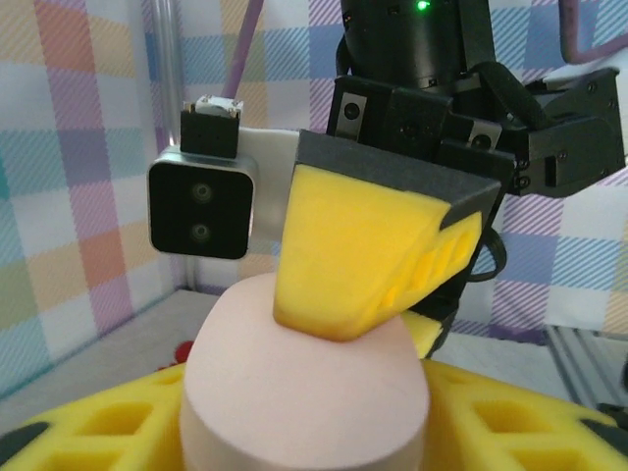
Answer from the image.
Query: Distance of the case at pixel [305, 392] from the lens?
Result: 6.2 centimeters
Query: what is distance between the point at [133, 24] and the point at [289, 392]
Result: 82.6 centimeters
Query: For this image, is the point at [67, 35] less than 140 centimeters away from the camera? True or false?
Result: true
Query: distance from camera to the point at [133, 24]?
Result: 70.1 centimeters
